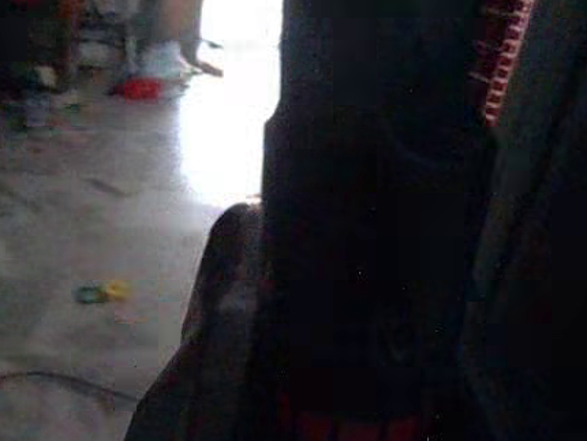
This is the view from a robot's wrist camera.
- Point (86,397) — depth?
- Estimated at 110.3cm.
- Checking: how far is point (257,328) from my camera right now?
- Roughly 6.6cm from the viewpoint.
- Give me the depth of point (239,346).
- Close to 6.5cm.
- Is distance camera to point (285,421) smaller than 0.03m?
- no
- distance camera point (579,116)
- Its depth is about 84.7cm.
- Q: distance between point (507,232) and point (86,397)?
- Roughly 86.7cm in a straight line.
